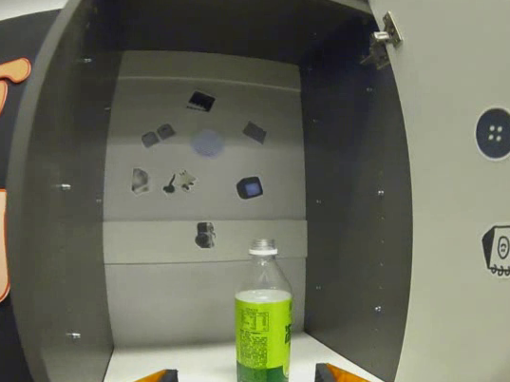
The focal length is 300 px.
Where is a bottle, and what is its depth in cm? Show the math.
Location: (262, 297)
Endpoints: (236, 318), (291, 318)
Size in the image = 291 − 236 = 55 px
Physical size ≈ 5.8 cm
Depth = focal length × physical size ÷ size in the image = 300 × 5.8 ÷ 55 = 31.6 cm
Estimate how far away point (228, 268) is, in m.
0.51
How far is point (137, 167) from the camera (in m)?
0.48
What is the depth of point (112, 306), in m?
0.46
